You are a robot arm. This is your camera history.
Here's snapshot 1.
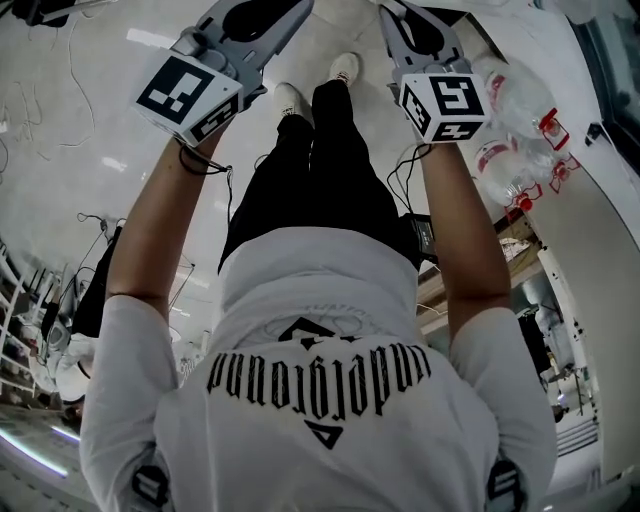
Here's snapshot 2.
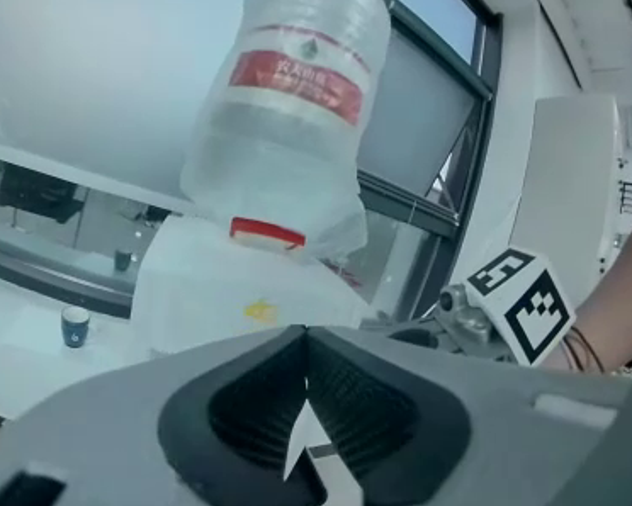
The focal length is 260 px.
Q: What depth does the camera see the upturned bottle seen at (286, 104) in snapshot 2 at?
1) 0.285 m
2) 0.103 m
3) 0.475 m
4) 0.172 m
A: 1)
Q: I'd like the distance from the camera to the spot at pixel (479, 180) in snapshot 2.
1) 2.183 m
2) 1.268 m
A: 2)
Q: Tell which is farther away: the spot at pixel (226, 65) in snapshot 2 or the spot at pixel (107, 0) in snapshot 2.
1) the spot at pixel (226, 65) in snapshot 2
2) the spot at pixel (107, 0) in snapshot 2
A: 2)
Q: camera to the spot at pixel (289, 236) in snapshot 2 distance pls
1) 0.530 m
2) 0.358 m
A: 2)
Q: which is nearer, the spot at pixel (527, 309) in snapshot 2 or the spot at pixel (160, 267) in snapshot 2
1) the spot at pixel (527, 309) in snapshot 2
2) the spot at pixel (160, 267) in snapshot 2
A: 1)
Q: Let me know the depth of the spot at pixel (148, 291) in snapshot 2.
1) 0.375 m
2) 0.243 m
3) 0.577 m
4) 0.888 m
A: 2)
